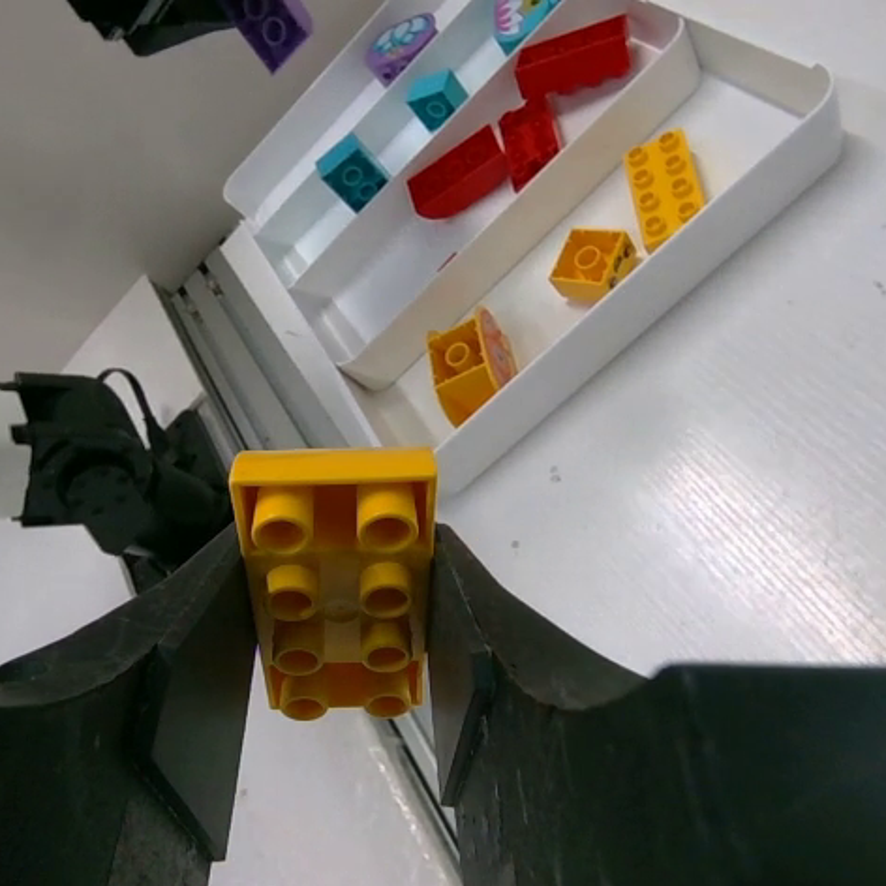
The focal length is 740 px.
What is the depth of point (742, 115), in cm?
37.8
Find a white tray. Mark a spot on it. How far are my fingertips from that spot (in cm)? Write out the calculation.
Where the fingertips would meet: pixel (342, 540), depth ≈ 14.9 cm
White tray: pixel (757, 111), depth ≈ 37.4 cm
Forward = object depth - fingertip depth = 37.4 - 14.9 = 22.5 cm
Right of the fingertips ≈ 20.4 cm
Down from the fingertips ≈ -19.0 cm
Total distance = √(forward² + right² + down²) = √(22.5² + 20.4² + (-19.0)²) = 35.8 cm
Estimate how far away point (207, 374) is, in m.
0.597
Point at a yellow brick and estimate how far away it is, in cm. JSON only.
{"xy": [336, 524], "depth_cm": 12.3}
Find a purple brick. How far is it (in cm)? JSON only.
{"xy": [269, 38], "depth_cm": 39.5}
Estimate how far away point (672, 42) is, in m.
0.376
